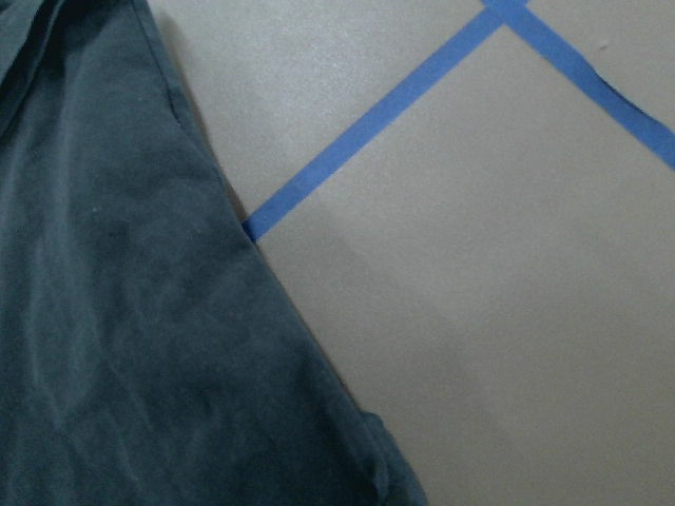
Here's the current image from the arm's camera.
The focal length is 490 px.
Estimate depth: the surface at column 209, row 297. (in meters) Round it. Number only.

0.18

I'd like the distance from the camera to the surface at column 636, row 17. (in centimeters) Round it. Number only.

18

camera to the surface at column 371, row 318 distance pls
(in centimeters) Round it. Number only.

18

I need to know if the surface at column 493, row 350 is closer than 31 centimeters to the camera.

Yep.

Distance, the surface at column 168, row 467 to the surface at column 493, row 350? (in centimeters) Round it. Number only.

12

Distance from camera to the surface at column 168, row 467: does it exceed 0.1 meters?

Yep.

